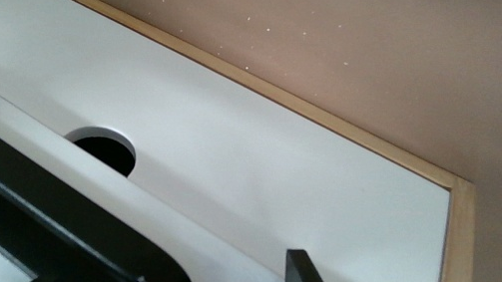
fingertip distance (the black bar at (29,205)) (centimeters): 6.6
